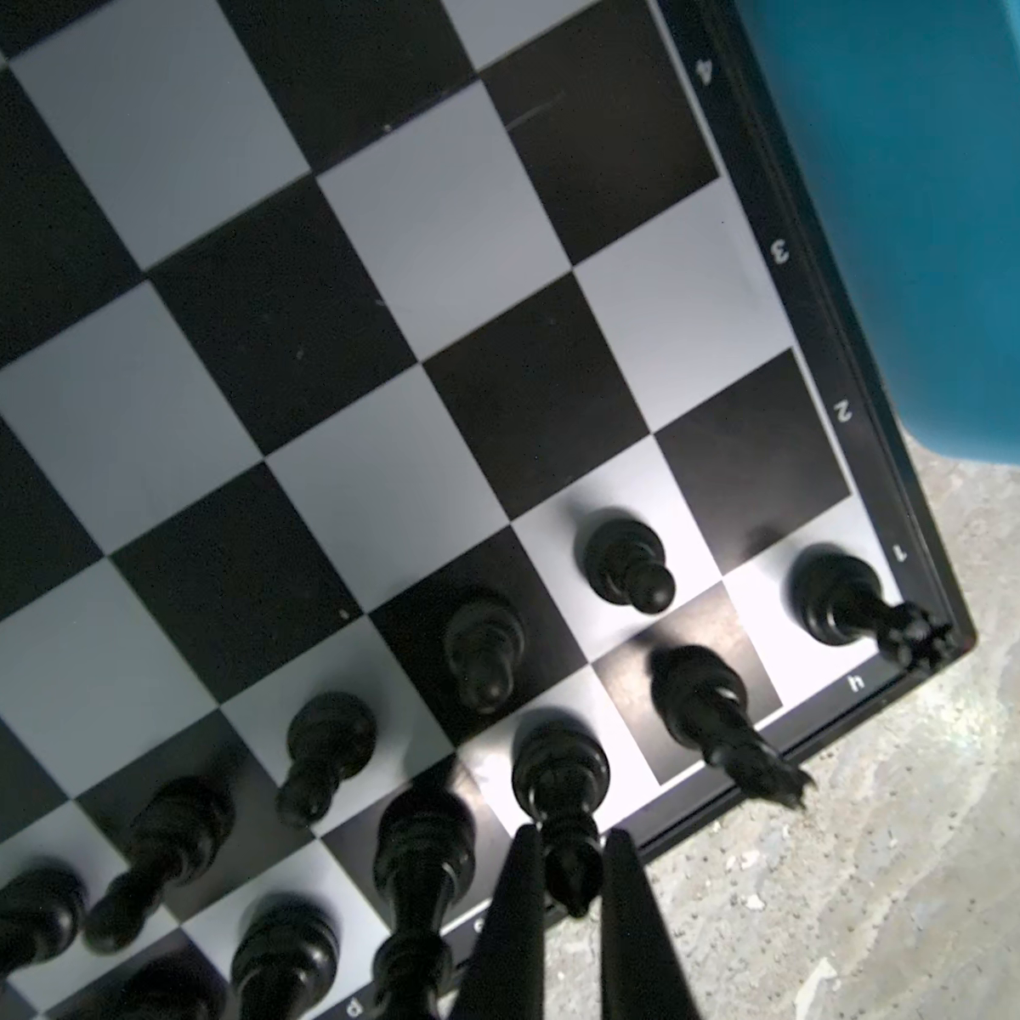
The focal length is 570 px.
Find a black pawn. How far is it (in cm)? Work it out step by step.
Position in the image: (335, 728)
Opposite edges: (276, 806), (363, 701)
Apparent span = sqrt((363 - 276)**2 + (806 - 701)**2) = 136 px
True span ~ 2.3 cm
Depth = focal length * true span / apparent span = 570 * 2.3 / 136 = 9.6 cm
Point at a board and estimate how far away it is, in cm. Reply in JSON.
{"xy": [250, 306], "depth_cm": 9.7}
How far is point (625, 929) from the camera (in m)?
0.07
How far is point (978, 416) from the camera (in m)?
0.11
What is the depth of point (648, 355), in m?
0.11
